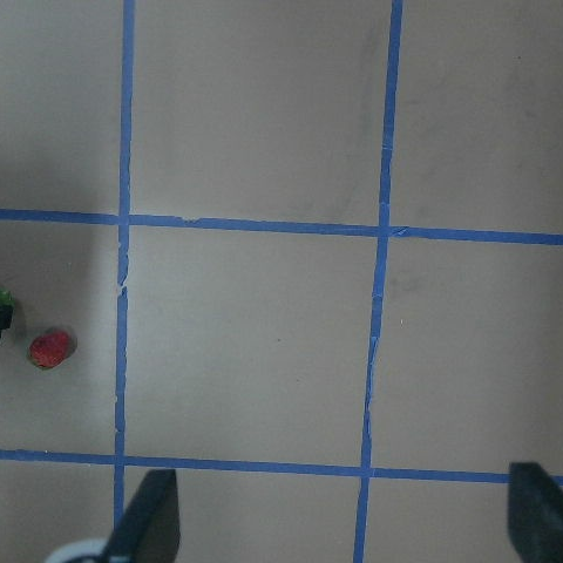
1. Check: the small red strawberry at (51, 348) lies to the left of the end effector?
1: Yes
2: No
1: Yes
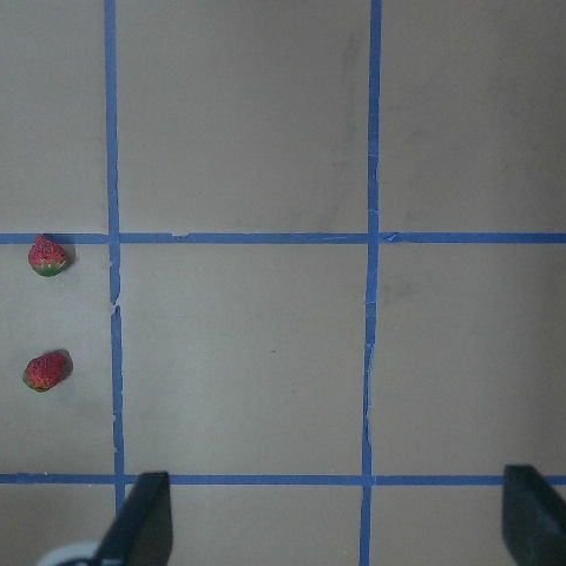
2. Check: the small red strawberry at (47, 258) lies to the left of the end effector?
1: Yes
2: No
1: Yes
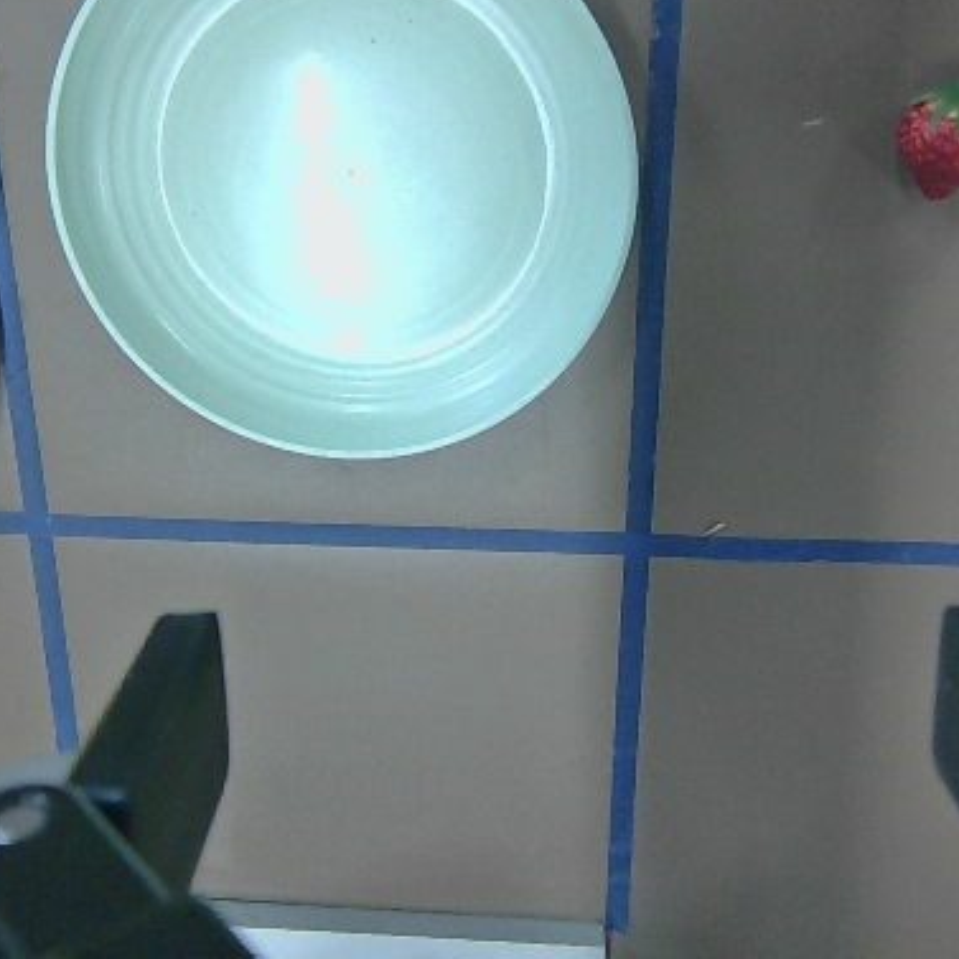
3. Check: the small red strawberry at (950, 125) lies to the left of the end effector?
1: Yes
2: No
2: No
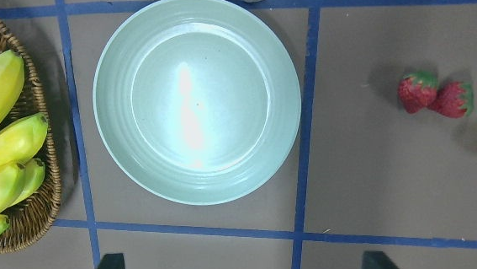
4. Check: the small red strawberry at (418, 88) lies to the left of the end effector?
1: No
2: Yes
1: No
